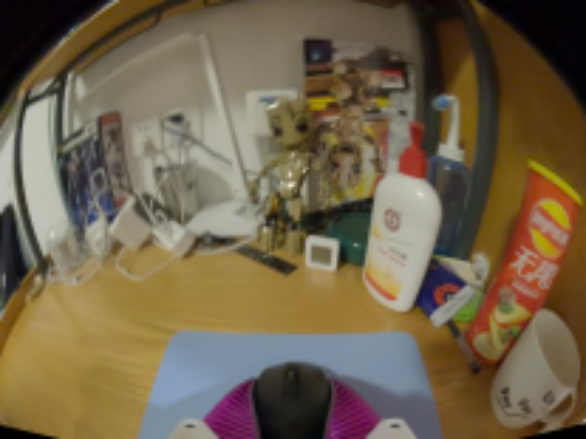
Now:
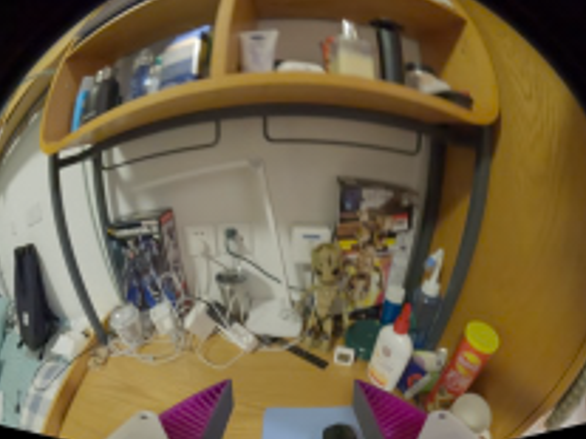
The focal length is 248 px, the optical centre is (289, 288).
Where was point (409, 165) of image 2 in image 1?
[395, 38]
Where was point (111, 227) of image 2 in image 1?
[60, 145]
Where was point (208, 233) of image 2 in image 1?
[152, 126]
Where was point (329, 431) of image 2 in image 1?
[270, 378]
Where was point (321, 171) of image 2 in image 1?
[283, 39]
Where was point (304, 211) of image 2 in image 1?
[264, 79]
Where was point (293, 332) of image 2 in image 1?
[247, 230]
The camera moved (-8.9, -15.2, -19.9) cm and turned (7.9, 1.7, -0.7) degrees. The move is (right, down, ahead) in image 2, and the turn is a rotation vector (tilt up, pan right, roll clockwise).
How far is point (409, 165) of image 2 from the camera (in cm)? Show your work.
Same point in image 1: (395, 38)
Lens distortion: too large to triangulate
Estimated depth ≈ 50.7 cm
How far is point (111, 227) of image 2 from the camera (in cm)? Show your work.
Same point in image 1: (60, 145)
Lens distortion: too large to triangulate
Estimated depth ≈ 51.8 cm
